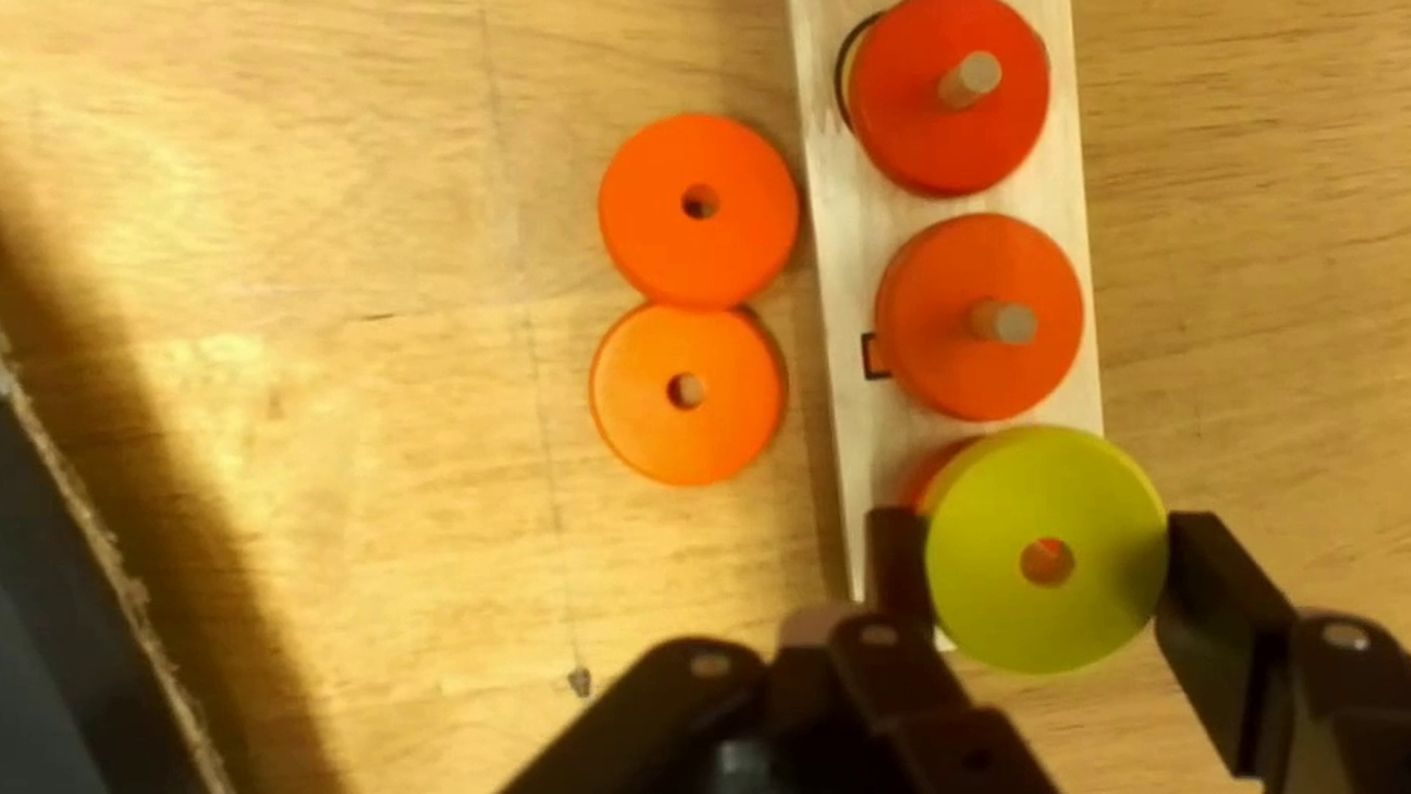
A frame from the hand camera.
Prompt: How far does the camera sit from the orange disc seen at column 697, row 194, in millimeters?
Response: roughly 213 millimeters

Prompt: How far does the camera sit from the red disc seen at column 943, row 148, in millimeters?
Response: roughly 205 millimeters

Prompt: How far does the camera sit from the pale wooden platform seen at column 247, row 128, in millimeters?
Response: roughly 211 millimeters

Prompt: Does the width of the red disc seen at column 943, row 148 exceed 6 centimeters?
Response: no

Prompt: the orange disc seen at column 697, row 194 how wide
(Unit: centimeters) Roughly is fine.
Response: roughly 4 centimeters

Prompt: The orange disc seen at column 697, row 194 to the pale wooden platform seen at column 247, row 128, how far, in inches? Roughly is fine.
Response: roughly 3 inches

